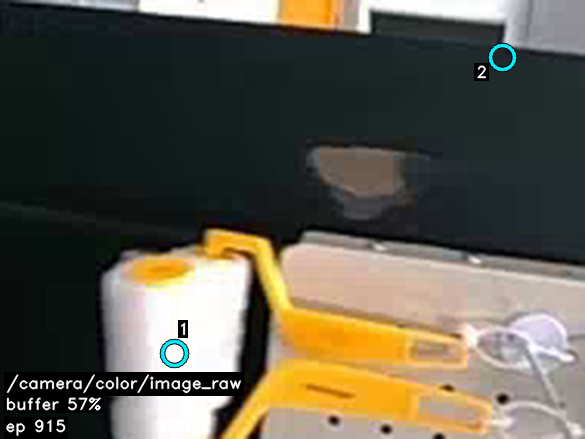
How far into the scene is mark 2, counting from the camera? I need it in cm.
36.2 cm
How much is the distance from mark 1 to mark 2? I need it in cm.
23.5 cm
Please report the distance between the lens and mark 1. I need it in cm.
25.9 cm
